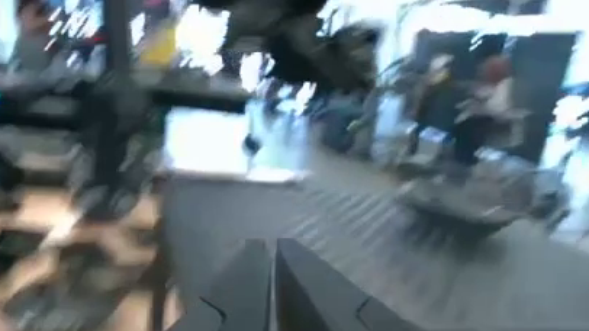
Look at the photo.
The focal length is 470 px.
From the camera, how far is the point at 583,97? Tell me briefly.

In camera coordinates, the point at 583,97 has a depth of 3.745 m.

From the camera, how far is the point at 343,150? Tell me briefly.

In camera coordinates, the point at 343,150 has a depth of 4.964 m.

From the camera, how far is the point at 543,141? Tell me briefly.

In camera coordinates, the point at 543,141 has a depth of 3.954 m.

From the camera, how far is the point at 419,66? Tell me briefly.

In camera coordinates, the point at 419,66 has a depth of 4.516 m.

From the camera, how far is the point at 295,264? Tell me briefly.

In camera coordinates, the point at 295,264 has a depth of 0.090 m.

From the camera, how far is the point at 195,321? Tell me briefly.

In camera coordinates, the point at 195,321 has a depth of 0.064 m.

